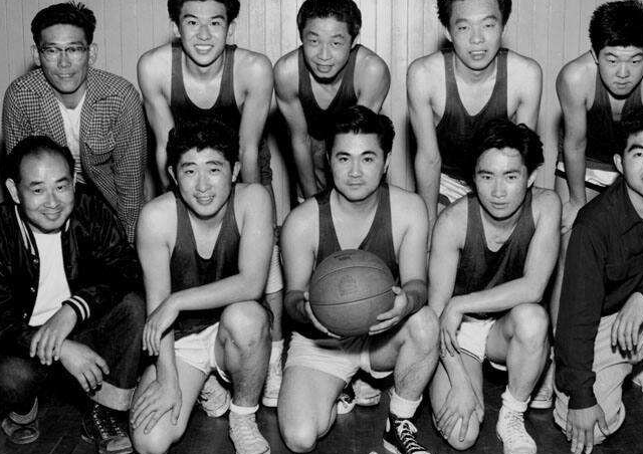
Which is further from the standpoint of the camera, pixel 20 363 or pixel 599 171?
pixel 599 171

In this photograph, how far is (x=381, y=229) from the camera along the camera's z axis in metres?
3.42

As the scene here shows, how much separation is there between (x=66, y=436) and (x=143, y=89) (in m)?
1.73

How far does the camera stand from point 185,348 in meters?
3.53

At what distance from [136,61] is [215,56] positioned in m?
2.24

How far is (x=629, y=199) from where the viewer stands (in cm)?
343

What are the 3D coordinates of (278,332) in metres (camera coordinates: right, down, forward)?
(-0.21, 0.51, 4.08)

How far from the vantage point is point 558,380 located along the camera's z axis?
10.8 ft

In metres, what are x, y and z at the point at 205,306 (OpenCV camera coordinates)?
(-0.46, 0.31, 3.35)

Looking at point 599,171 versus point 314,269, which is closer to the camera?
point 314,269

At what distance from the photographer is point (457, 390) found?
3413 millimetres

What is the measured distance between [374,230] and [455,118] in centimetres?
98

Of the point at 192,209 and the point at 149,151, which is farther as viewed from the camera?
the point at 149,151

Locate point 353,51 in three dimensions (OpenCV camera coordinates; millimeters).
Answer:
(160, -889, 4285)

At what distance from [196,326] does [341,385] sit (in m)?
0.65

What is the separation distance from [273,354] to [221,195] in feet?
3.17

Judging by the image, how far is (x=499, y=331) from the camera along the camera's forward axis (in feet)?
11.4

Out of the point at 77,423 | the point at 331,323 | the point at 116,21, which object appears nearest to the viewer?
the point at 331,323

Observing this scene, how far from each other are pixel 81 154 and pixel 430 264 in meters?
1.86

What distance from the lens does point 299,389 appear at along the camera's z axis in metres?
3.41

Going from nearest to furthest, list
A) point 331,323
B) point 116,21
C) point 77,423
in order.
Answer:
point 331,323, point 77,423, point 116,21

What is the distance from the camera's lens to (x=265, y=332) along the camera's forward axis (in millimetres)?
3379

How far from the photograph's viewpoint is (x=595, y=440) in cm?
336
